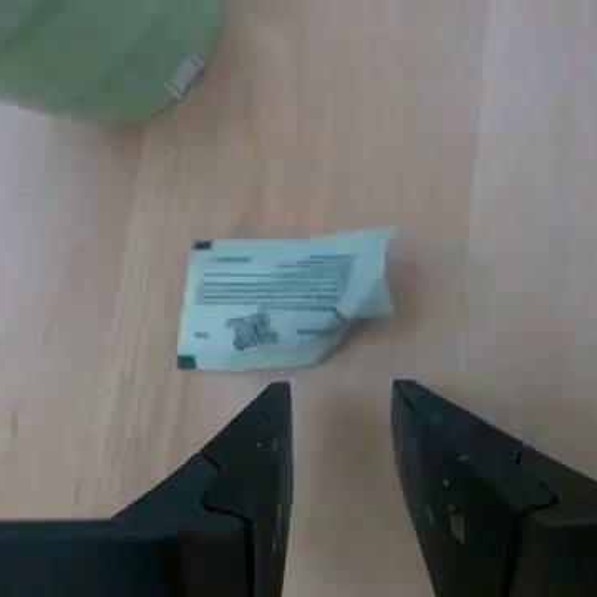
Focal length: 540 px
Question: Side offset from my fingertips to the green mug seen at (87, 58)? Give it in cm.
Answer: Left: 5.5 cm

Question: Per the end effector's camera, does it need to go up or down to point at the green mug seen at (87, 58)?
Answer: Up

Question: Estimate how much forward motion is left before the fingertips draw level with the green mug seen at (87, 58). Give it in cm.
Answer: Approx. 3.5 cm

